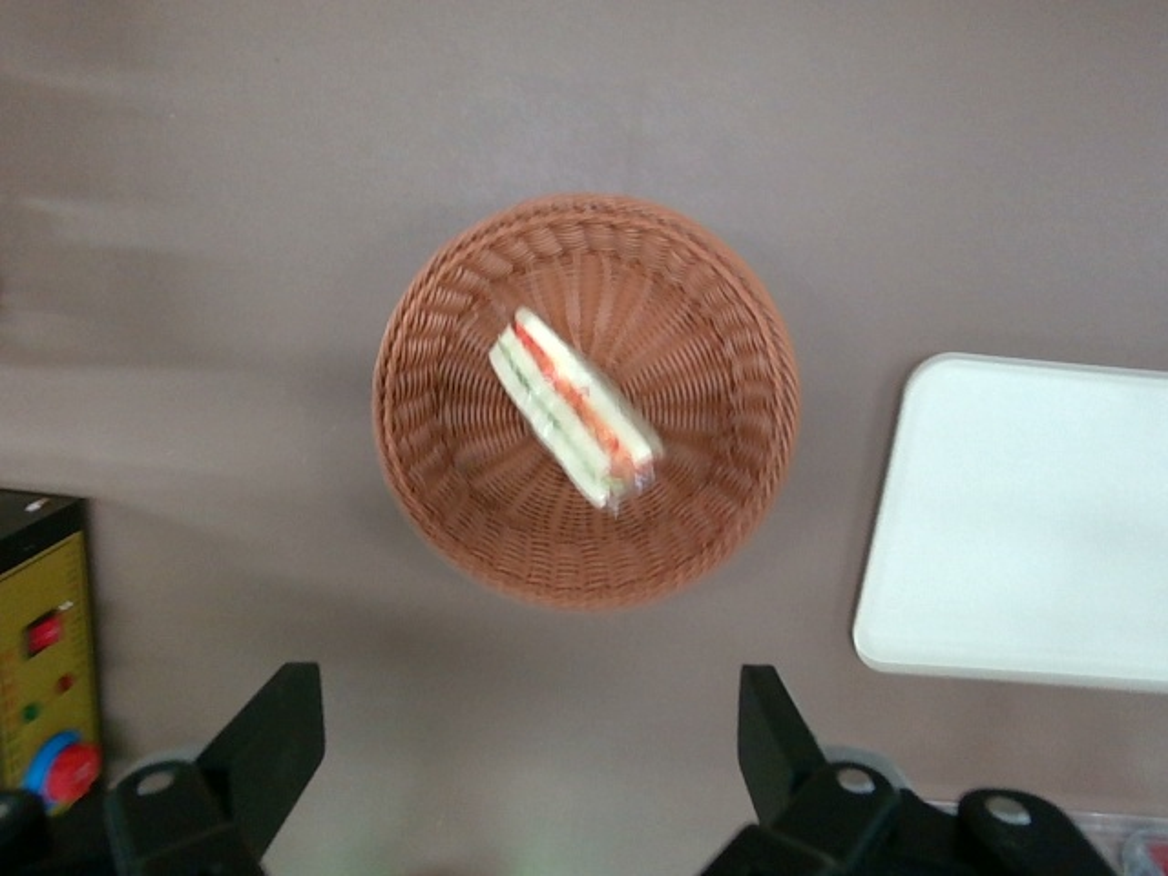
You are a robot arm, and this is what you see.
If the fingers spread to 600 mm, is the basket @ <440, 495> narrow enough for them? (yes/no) yes
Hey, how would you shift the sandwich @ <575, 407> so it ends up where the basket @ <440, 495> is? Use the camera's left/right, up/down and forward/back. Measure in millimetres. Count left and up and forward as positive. [+103, -61, +81]
